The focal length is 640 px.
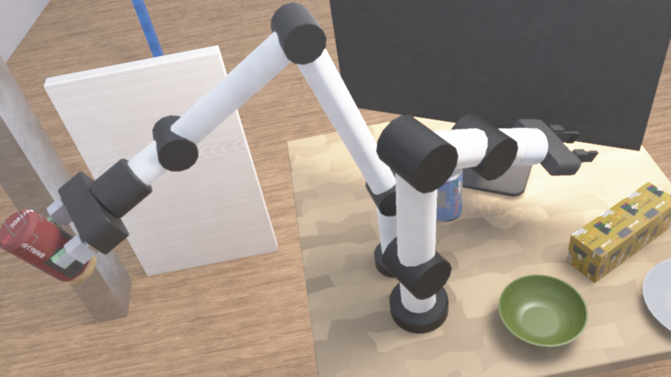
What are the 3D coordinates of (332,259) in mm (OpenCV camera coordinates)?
(-7, 140, 1254)

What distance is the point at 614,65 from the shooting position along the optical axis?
1106mm

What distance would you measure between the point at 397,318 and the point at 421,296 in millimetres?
95

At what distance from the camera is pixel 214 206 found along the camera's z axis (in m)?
2.218

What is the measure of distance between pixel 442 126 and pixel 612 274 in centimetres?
52.5

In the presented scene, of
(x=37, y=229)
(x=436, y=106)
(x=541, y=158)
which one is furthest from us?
(x=436, y=106)

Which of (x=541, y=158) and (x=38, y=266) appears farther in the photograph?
(x=541, y=158)

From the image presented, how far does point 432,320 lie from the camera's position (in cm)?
108.7

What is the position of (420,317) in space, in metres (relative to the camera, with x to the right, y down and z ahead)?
(0.146, 0.222, 1.092)

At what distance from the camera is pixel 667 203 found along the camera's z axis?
3.766 feet

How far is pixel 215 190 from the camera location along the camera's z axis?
7.105 feet

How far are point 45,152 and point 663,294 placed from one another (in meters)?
1.647

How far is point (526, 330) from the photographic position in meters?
1.082

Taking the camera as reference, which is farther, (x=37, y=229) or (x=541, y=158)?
(x=541, y=158)

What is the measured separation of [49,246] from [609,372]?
166.6 centimetres

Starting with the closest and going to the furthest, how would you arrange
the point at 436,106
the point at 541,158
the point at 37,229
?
1. the point at 37,229
2. the point at 541,158
3. the point at 436,106

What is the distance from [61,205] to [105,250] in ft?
0.353

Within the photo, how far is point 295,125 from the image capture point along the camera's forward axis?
296.4 centimetres

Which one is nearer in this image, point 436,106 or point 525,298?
point 525,298

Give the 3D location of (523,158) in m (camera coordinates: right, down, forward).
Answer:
(0.312, -0.050, 1.055)

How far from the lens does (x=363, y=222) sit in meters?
1.313

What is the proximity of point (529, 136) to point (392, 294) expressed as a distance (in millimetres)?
362

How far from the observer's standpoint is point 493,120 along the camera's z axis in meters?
1.291
